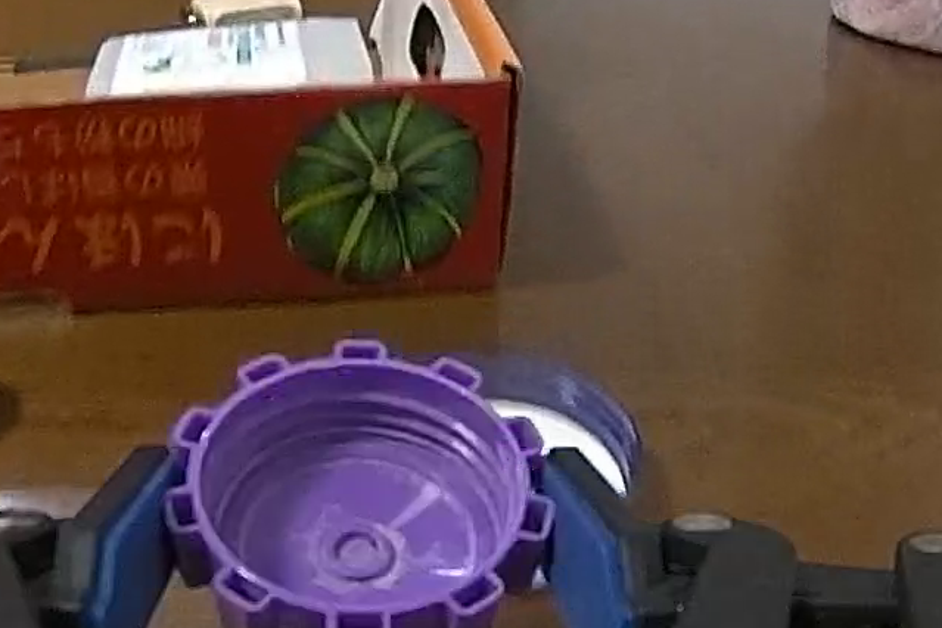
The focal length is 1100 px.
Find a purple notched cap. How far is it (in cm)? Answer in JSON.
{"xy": [356, 515], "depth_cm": 13.8}
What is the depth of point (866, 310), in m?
0.325
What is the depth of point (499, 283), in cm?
34.3
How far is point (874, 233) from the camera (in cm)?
37.0
